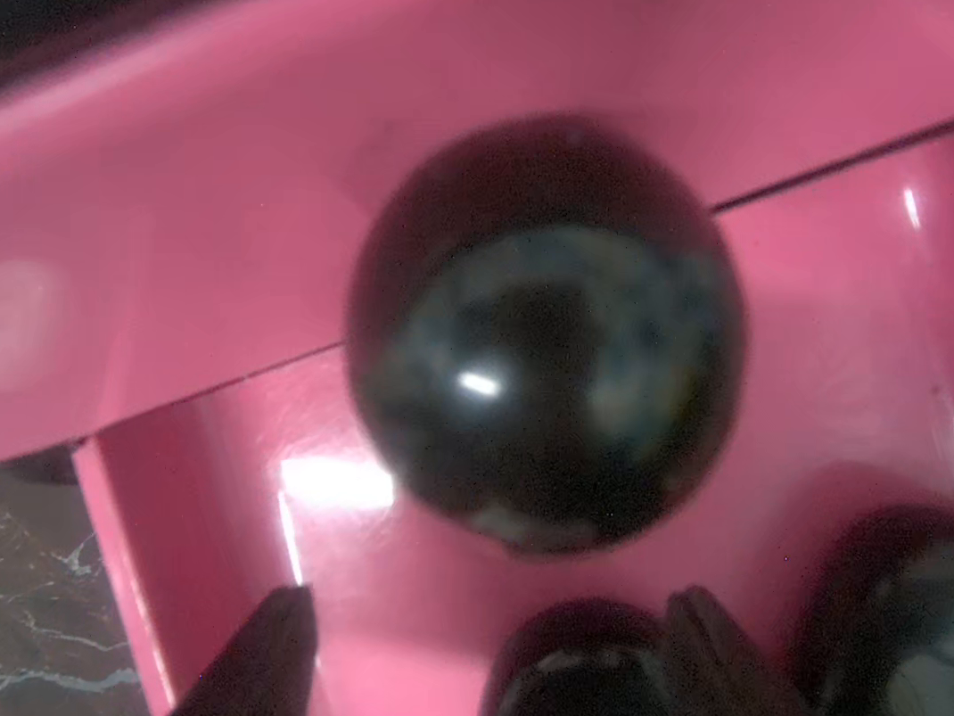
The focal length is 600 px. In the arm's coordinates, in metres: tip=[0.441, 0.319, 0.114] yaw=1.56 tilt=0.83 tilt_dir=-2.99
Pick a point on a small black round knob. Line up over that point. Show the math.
Small black round knob: at (579, 695)
Spot straight below the gripper: (515, 589)
Offset right in the picture: about 0.013 m
Offset up in the picture: about -0.016 m
Picture right, in the arm's axes = (cos(yaw), sin(yaw)) = (cos(1.56), sin(1.56)) = (0.011, 1.000)
Picture up, in the arm's axes = (-sin(yaw), cos(yaw)) = (-1.000, 0.011)
Move = offset right * picture right + offset up * picture up = 0.013 * (0.011, 1.000) + (-0.016) * (-1.000, 0.011) = (0.016, 0.013) m
Goal = tip + move = (0.441, 0.319) + (0.016, 0.013) = (0.457, 0.332) m
Length of the move = sqrt(0.016^2 + 0.013^2) = 0.021 m
Lined up to begin with (within 0.02 m)? 0.021 >= 0.02, so no
